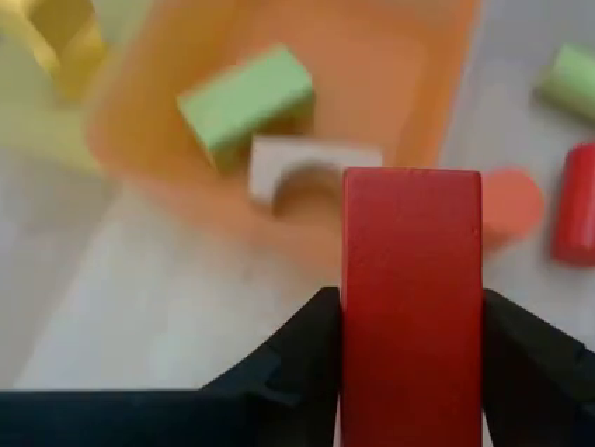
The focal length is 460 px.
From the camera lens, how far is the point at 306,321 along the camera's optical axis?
0.281ft

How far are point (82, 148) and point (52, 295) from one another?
0.244 feet

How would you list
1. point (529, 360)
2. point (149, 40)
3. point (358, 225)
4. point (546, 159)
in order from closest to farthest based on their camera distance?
point (529, 360) → point (358, 225) → point (149, 40) → point (546, 159)

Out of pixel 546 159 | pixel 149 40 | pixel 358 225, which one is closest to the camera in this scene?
pixel 358 225

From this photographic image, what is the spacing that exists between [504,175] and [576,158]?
84 mm

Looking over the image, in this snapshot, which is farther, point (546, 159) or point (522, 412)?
point (546, 159)

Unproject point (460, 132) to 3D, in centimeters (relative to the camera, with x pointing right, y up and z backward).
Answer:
(9.3, 5.2, -25.0)

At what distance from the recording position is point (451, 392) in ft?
0.277

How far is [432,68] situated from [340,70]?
0.055 m

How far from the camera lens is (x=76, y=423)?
3.8 cm

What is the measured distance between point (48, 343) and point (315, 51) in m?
0.200

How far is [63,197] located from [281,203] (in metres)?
0.104

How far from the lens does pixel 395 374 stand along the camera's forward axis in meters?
0.086

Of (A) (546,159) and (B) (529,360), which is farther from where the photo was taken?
(A) (546,159)

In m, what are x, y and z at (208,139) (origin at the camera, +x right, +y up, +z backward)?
(-0.039, 0.038, -0.211)

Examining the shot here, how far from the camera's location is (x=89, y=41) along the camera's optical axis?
22.4cm

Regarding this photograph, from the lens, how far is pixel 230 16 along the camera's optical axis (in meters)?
0.261

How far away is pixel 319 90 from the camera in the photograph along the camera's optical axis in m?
0.256

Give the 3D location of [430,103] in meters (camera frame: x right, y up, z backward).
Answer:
(0.073, 0.066, -0.242)

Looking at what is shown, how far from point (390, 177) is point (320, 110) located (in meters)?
0.170

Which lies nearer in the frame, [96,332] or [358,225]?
[358,225]

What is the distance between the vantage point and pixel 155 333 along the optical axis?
0.705 feet

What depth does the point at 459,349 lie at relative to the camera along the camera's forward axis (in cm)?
8.6
